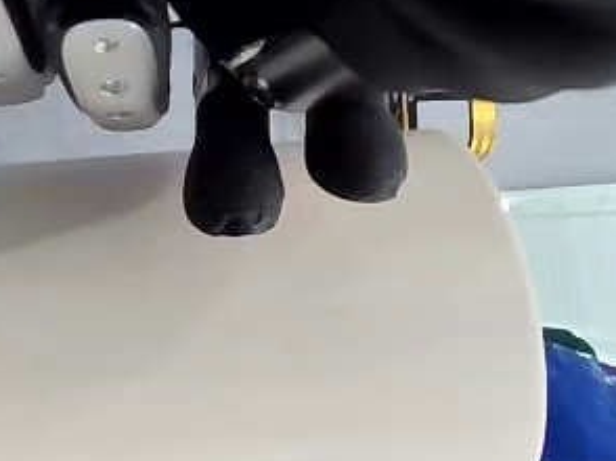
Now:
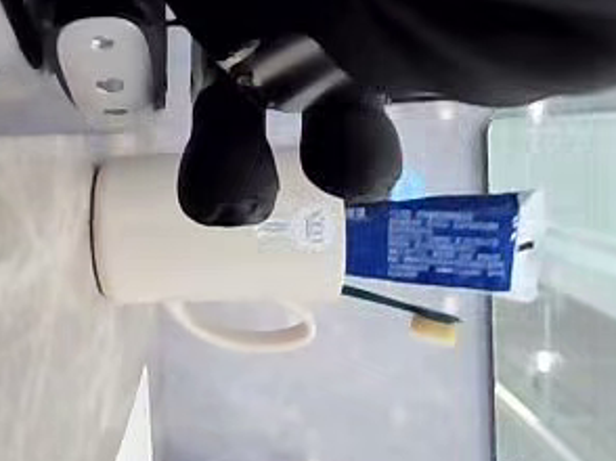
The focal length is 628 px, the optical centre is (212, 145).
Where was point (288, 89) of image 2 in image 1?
on the gripper
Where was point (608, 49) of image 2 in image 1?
on the gripper
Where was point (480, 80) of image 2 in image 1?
on the gripper
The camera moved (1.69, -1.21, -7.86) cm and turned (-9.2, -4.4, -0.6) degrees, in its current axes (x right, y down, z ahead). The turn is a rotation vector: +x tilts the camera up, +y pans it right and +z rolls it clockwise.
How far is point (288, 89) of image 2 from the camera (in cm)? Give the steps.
In image 1: it moves with the camera, so can't triangulate
Depth ≈ 9.2 cm
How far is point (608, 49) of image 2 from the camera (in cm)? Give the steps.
In image 1: it moves with the camera, so can't triangulate
Depth ≈ 6.5 cm
